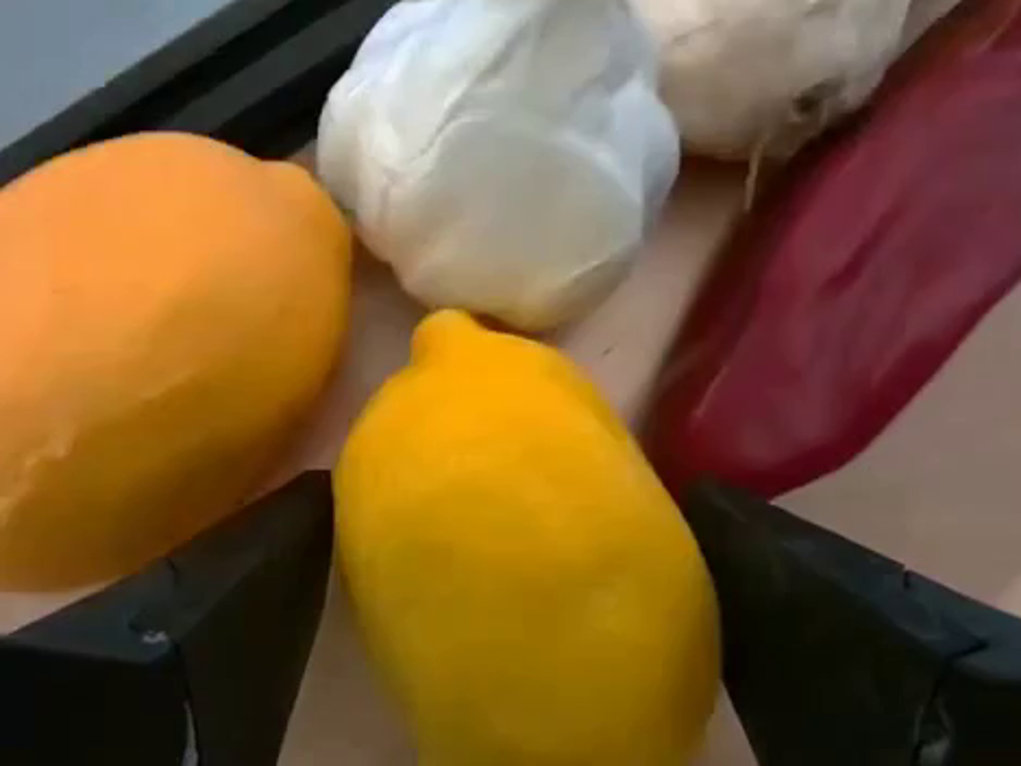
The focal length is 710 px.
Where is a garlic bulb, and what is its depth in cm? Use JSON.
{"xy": [497, 142], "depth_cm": 9.4}
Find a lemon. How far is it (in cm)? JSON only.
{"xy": [521, 562], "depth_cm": 7.8}
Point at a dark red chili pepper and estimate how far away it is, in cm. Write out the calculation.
Position in the image: (904, 223)
Opposite edges: (802, 154), (980, 318)
Size in the image = √((980 - 802)² + (318 - 154)²) = 242 px
Real size ≈ 3.8 cm
Distance from the camera = focal length × real size / size in the image = 710 × 3.8 / 242 = 11.1 cm
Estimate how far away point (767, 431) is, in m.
0.108
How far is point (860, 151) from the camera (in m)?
0.113
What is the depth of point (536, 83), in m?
0.091
